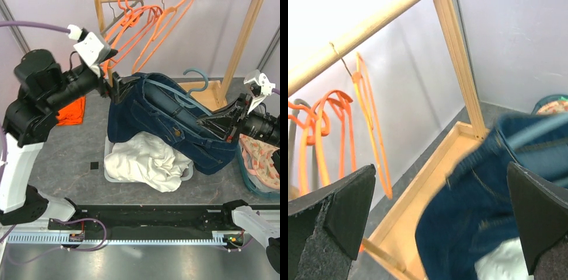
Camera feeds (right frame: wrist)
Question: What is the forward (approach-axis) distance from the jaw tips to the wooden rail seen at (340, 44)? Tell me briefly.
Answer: The wooden rail seen at (340, 44): 27.9 centimetres.

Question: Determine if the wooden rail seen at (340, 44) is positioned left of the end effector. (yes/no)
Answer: yes

